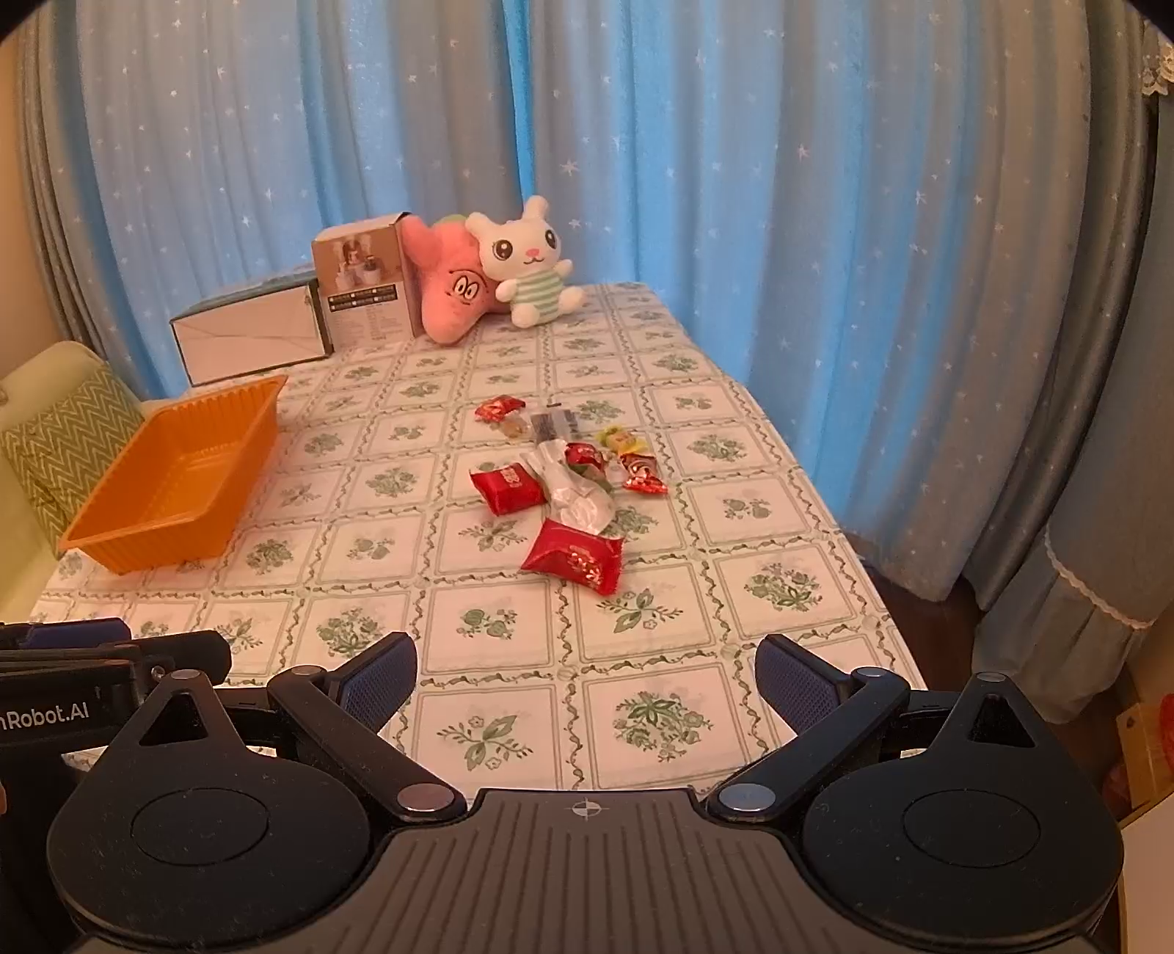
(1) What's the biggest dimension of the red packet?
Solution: 6.4 centimetres
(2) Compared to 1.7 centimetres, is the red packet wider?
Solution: yes
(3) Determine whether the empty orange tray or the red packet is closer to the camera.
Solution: the red packet
